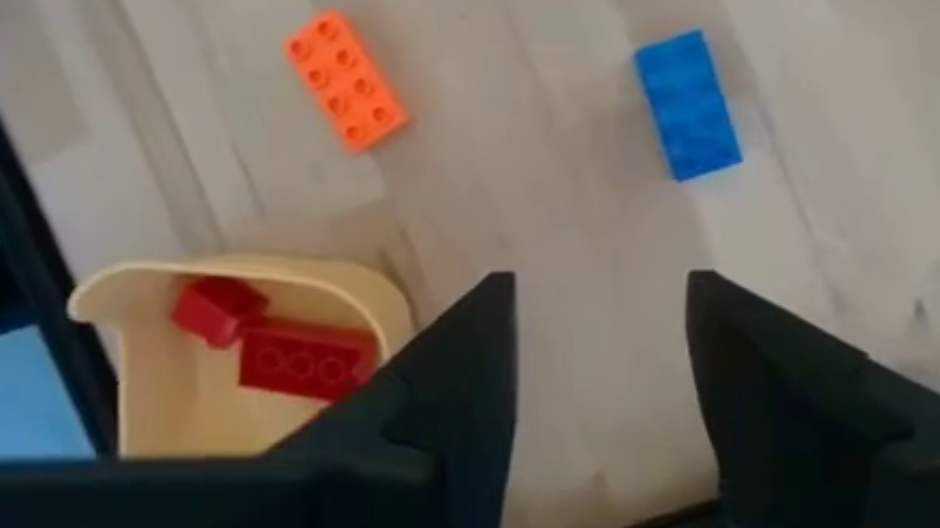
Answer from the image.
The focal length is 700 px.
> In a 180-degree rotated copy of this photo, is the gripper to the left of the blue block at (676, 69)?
No.
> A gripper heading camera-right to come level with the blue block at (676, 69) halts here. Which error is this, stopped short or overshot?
Stopped short.
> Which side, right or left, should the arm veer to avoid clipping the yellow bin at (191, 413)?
Right.
